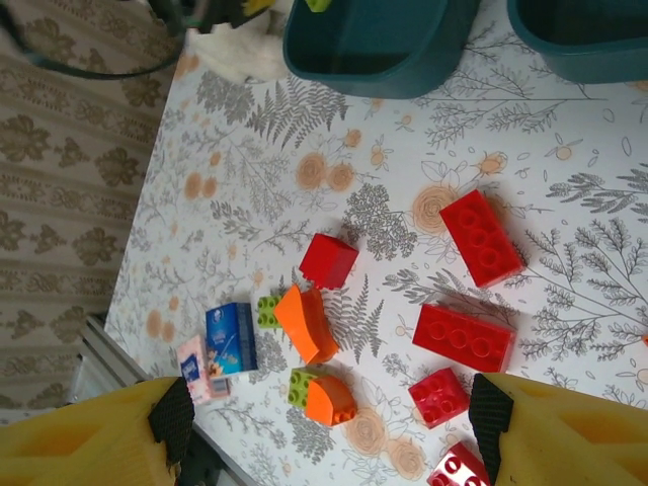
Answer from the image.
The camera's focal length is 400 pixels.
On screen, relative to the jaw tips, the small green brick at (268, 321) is higher.
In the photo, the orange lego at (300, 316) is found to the left of the gripper.
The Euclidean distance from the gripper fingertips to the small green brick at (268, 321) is 12.0 inches.
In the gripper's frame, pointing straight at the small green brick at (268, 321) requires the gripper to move down.
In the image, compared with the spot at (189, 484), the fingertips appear higher.
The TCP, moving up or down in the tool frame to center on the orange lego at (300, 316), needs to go 5.4 inches down.
